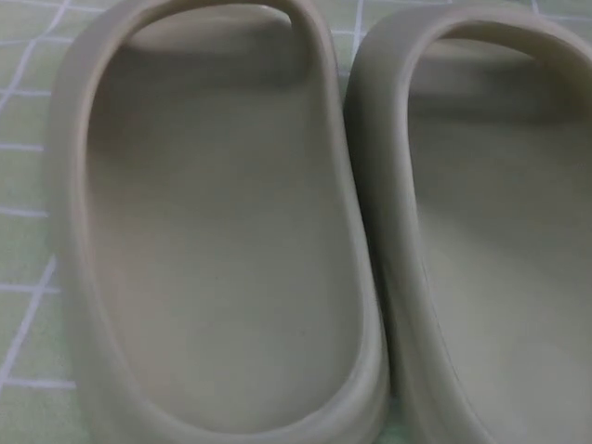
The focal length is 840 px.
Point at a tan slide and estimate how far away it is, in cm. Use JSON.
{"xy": [224, 327], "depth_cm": 25.7}
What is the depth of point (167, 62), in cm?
34.1
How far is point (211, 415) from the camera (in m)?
0.23
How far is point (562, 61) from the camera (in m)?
0.28
